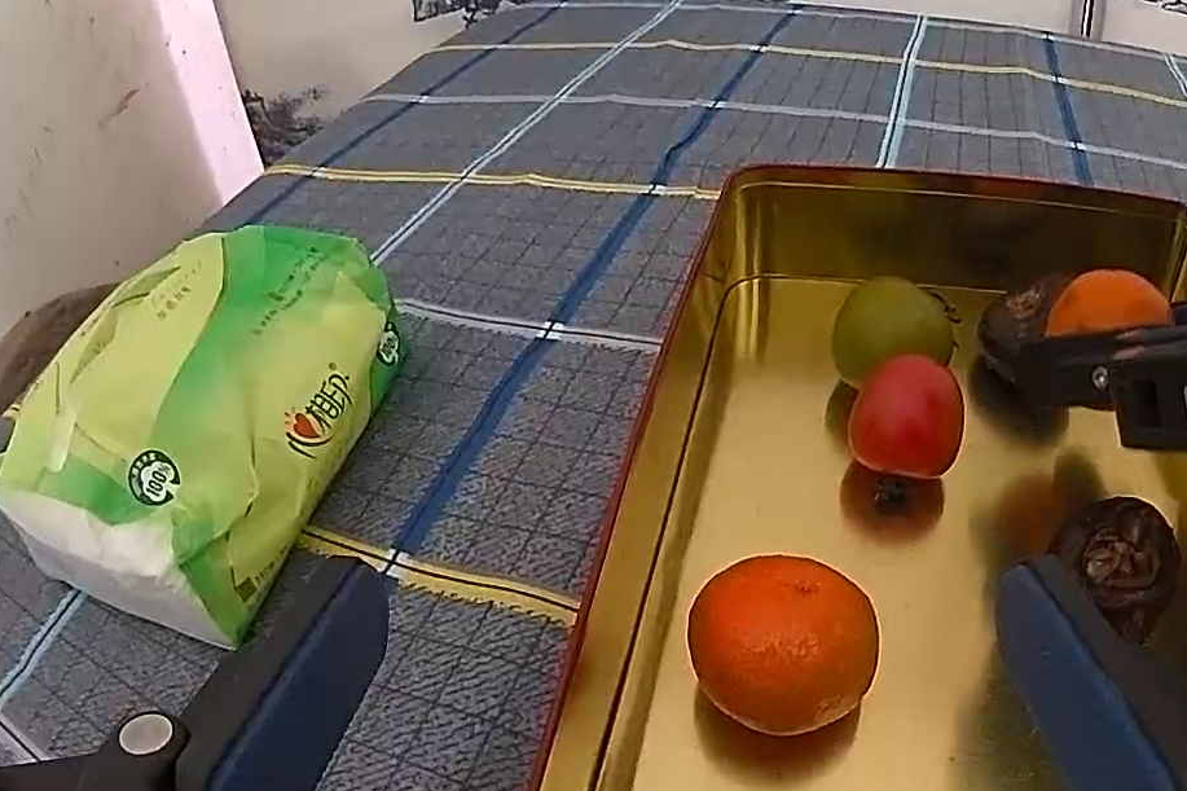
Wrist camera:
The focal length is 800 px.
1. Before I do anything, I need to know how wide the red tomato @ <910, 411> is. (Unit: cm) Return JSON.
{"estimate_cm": 3.1}
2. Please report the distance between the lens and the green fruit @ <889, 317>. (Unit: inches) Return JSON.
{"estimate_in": 9.2}
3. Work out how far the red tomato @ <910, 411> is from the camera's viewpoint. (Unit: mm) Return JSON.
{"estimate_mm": 207}
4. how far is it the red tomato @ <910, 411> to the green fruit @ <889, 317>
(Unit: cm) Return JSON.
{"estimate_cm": 3.7}
